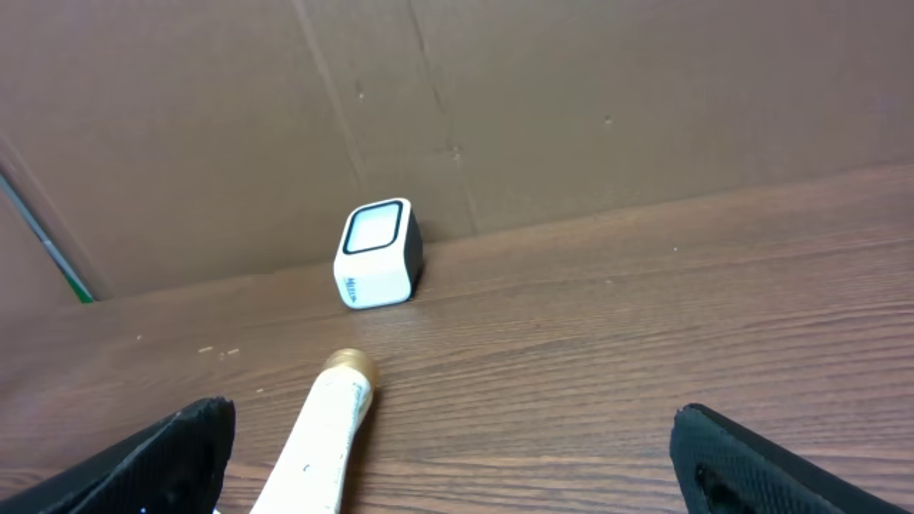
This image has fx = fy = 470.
Operator: What's the approach distance from the fingertips to the tube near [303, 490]?
(A) 6.9 cm
(B) 2.0 cm
(C) 3.7 cm
(D) 12.8 cm
Robot: D
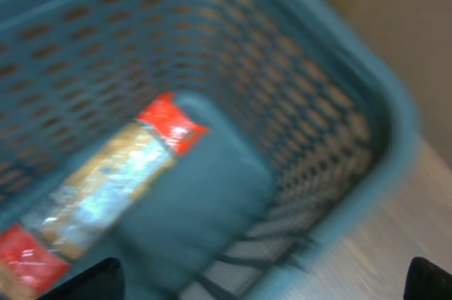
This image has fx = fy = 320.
Operator: What's the approach distance from the fingertips to the basket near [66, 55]?
(A) 47.7 cm
(B) 11.5 cm
(C) 23.4 cm
Robot: C
